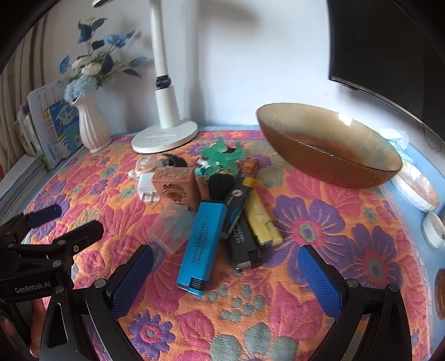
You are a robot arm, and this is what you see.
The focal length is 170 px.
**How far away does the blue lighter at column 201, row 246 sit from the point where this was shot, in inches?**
5.3 in

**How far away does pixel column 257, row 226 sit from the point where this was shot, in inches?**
6.4 in

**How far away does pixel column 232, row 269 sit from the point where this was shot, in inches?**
5.6 in

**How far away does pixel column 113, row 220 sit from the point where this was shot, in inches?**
7.3 in

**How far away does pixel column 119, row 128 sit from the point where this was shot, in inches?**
18.6 in

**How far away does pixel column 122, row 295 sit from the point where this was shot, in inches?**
2.5 in

